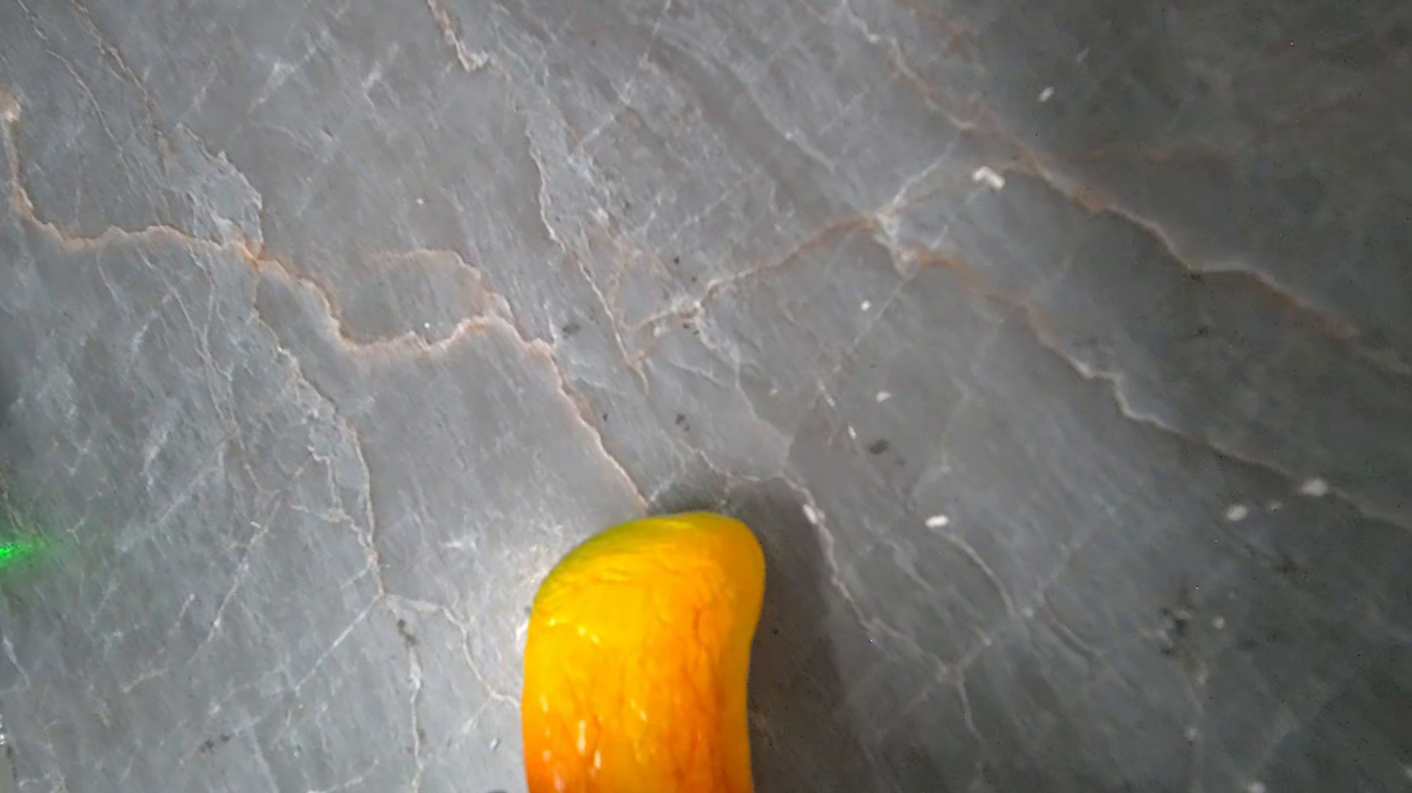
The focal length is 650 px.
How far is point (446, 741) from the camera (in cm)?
13.0
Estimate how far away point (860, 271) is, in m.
0.111
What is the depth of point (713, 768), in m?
0.088
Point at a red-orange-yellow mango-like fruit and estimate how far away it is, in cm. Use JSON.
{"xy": [646, 759], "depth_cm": 8.5}
